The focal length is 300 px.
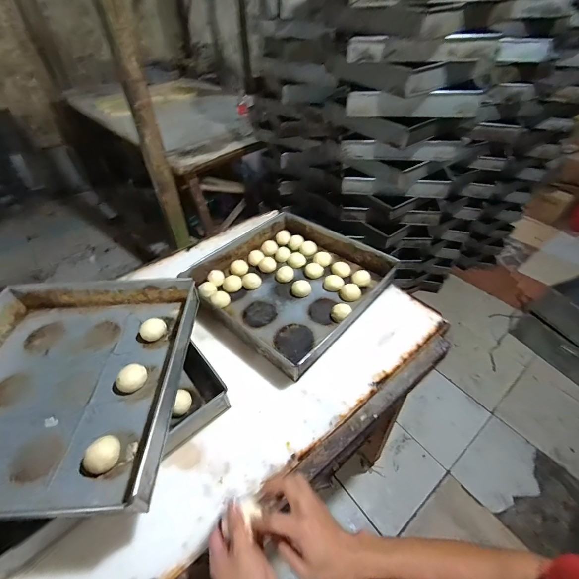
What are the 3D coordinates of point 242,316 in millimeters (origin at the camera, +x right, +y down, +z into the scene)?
(-116, 67, 750)

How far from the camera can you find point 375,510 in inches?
47.50

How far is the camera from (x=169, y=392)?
501 millimetres

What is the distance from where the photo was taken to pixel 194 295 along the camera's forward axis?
649 millimetres

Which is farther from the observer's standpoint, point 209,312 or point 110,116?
point 110,116

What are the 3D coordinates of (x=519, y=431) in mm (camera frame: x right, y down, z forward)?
(1047, 647, 1382)

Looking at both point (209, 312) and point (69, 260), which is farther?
point (69, 260)

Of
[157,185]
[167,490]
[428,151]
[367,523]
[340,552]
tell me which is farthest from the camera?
[157,185]

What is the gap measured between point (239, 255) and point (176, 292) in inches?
9.96

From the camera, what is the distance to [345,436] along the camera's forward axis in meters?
0.558

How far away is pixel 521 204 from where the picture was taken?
186.2 cm

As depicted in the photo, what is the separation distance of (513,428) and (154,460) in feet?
5.238

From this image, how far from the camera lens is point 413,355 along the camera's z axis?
652mm

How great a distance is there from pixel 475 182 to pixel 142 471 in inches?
65.85

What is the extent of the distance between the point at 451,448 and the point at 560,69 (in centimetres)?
167.3

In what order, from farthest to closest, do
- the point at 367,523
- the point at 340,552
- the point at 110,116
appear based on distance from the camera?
the point at 110,116, the point at 367,523, the point at 340,552

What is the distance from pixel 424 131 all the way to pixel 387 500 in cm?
139.9

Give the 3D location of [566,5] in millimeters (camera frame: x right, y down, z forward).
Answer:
(1001, -1026, 1097)

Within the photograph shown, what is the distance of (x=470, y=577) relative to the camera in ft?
1.144

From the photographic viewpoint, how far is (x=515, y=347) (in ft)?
5.426

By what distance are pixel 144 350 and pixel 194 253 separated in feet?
1.423

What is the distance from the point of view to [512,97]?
1.226 metres

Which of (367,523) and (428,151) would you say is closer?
(428,151)
